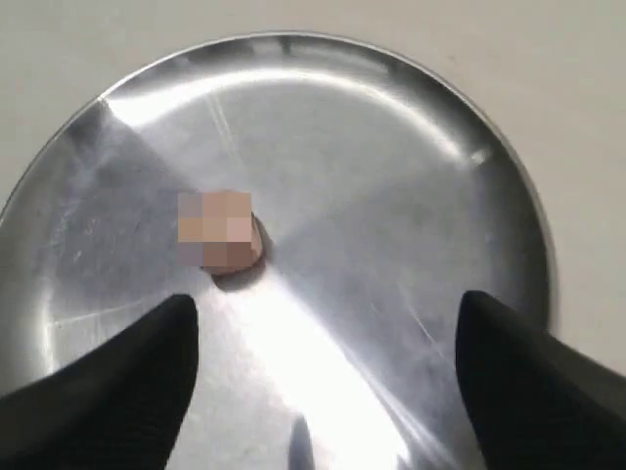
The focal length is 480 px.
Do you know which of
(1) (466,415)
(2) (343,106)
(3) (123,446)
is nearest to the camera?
(3) (123,446)

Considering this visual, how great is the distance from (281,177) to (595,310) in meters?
0.159

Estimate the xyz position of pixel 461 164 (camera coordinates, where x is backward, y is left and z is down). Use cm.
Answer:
(-24.4, -7.5, -2.6)

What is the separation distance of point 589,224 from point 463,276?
2.64 inches

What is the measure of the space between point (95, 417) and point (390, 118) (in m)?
0.223

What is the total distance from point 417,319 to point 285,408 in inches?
2.70

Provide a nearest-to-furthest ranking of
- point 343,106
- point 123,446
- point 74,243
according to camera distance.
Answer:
point 123,446, point 74,243, point 343,106

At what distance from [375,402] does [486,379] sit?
10.8cm

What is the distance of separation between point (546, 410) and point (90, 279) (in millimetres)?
217

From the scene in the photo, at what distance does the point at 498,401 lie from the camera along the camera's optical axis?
0.098 meters

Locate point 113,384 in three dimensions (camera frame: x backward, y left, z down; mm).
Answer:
(-76, 31, 26)

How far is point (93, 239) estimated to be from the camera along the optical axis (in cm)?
24.8

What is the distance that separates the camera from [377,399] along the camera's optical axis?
0.202 m

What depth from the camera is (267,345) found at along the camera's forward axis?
0.217 m

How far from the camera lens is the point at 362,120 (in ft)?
0.872

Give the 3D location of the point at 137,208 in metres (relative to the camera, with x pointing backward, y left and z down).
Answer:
(-0.255, 0.092, -0.004)

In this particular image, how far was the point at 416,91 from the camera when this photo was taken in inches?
10.33

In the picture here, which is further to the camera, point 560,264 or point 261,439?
point 560,264

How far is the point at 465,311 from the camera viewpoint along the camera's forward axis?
114mm

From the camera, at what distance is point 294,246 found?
23.7 centimetres

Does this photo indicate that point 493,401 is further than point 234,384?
No

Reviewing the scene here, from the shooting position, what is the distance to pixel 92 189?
0.261 m

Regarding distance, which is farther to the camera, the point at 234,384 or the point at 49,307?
the point at 49,307
